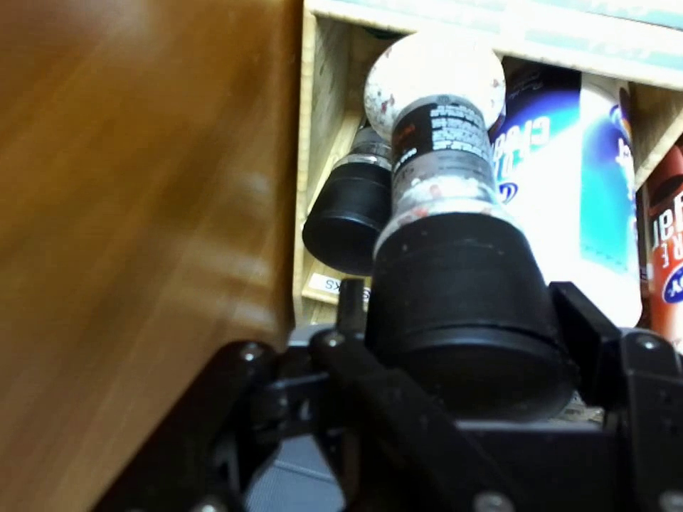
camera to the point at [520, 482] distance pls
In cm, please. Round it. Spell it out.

Eight centimetres.

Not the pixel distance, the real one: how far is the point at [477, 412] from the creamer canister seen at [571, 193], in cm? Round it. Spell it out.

Fourteen centimetres.

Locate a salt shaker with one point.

[445, 152]

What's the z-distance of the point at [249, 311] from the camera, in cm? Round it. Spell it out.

Thirty-three centimetres.

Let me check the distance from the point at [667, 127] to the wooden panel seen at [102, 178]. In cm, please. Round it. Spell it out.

Twenty-six centimetres.

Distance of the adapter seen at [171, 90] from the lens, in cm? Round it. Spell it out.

Can't see any adapter.

